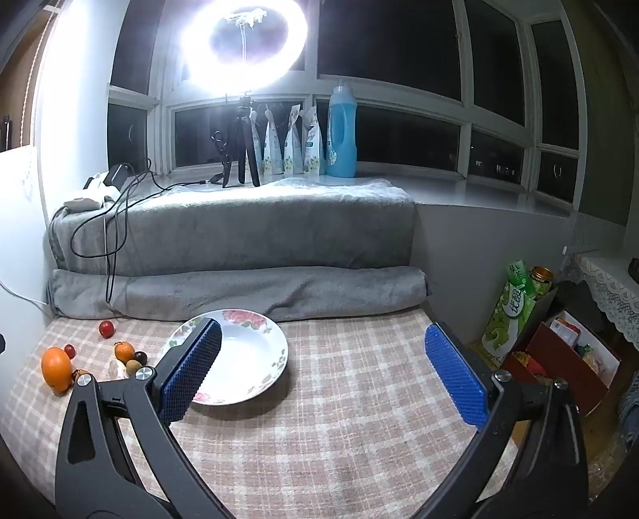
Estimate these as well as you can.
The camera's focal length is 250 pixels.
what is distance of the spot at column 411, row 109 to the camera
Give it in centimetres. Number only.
105.2
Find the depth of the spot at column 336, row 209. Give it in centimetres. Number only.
40.1
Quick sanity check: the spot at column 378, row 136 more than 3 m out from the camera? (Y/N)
N
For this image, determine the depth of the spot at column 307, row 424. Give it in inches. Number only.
9.2
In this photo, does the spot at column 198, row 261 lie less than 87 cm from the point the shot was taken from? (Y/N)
Y
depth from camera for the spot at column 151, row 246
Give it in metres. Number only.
0.373
